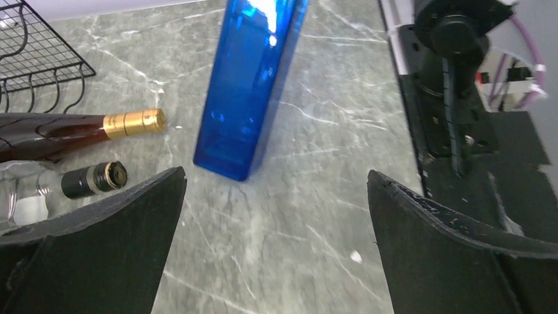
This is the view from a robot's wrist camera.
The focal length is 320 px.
[request] True or false: from the camera, it is false that the gold-capped bottle near (39,137) is left of the gold cap near (123,125)?
[reply] false
[request] Answer true or false: the gold cap near (123,125) is to the right of the gold-capped bottle near (39,137).
[reply] true
